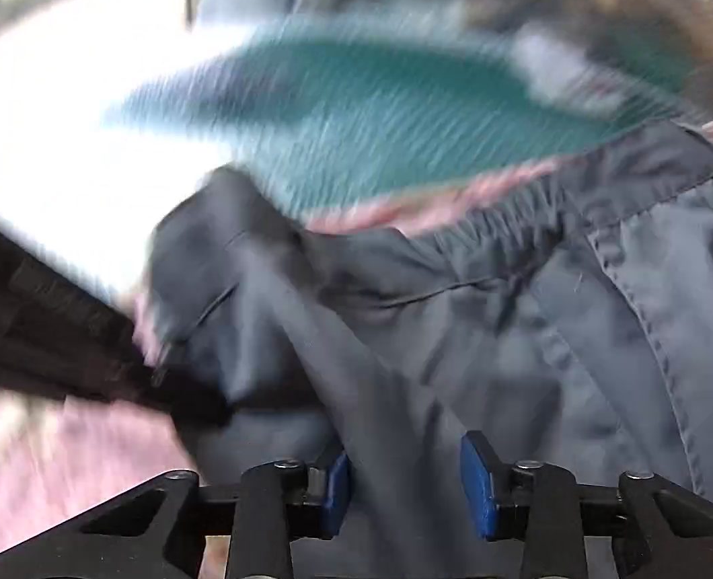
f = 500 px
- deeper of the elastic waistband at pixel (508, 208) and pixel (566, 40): pixel (566, 40)
